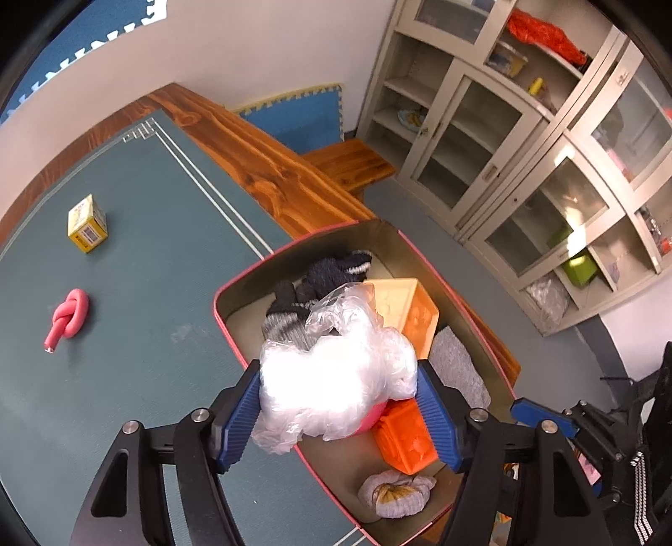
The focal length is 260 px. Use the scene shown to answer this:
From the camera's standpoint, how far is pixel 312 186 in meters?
0.311

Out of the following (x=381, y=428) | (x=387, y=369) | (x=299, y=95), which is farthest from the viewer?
(x=299, y=95)

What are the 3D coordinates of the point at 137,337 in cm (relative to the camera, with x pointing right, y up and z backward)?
(-20.1, -4.2, -19.7)

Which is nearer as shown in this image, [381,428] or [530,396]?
[381,428]

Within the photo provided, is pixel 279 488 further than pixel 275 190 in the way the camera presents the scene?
No

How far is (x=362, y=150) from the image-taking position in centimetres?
83.2

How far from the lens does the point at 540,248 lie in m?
1.041

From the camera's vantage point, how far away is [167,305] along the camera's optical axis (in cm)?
21.6

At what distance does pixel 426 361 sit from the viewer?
111mm

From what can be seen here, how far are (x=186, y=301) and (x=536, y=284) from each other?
5.246 feet

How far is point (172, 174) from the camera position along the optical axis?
0.913 ft

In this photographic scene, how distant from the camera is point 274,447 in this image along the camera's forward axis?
108mm

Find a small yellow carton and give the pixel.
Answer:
(87, 224)

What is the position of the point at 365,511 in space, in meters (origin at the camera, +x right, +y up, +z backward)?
(0.024, -0.197, -0.173)

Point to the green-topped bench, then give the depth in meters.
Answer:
[160, 261], 0.231 meters

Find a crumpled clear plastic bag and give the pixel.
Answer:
[336,378]

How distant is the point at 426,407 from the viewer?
0.093 meters

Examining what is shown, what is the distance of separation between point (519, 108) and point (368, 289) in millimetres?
1132

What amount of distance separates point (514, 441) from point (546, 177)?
47.40 inches

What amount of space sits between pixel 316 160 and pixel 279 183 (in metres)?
0.550

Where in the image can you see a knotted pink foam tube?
(69, 321)
